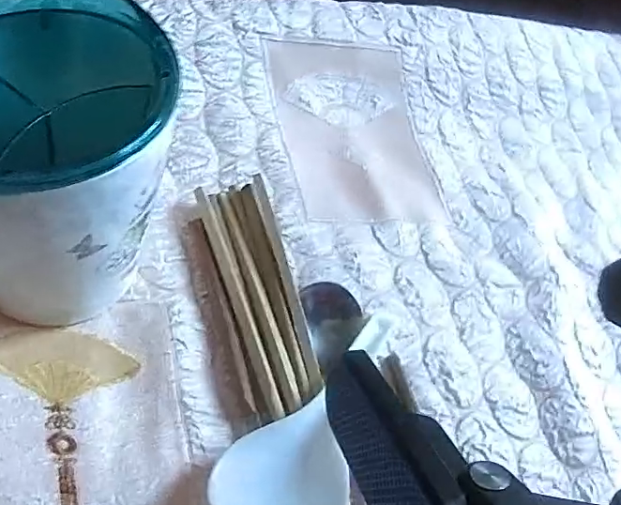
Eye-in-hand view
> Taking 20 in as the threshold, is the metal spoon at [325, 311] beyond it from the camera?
no
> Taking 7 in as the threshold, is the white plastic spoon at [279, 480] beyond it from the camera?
yes
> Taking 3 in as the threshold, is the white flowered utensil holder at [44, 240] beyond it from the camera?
yes
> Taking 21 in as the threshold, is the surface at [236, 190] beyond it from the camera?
no
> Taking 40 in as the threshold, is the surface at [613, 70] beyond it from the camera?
no
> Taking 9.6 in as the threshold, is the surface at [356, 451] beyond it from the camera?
no
